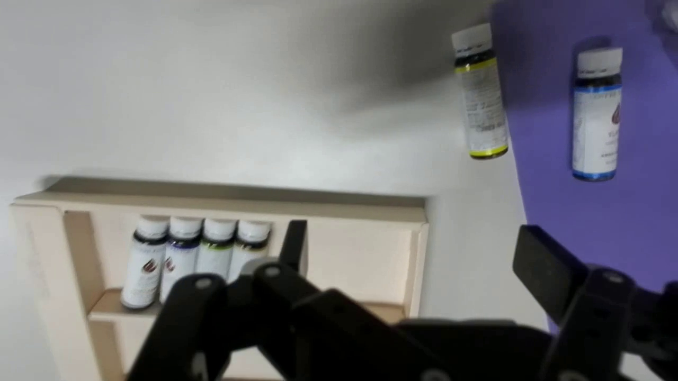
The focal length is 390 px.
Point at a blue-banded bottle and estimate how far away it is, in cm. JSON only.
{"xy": [596, 129], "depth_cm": 23.3}
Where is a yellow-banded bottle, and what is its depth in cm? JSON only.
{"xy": [483, 108], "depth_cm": 23.5}
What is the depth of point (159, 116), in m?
0.264
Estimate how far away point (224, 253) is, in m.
0.274
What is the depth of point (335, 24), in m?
0.239
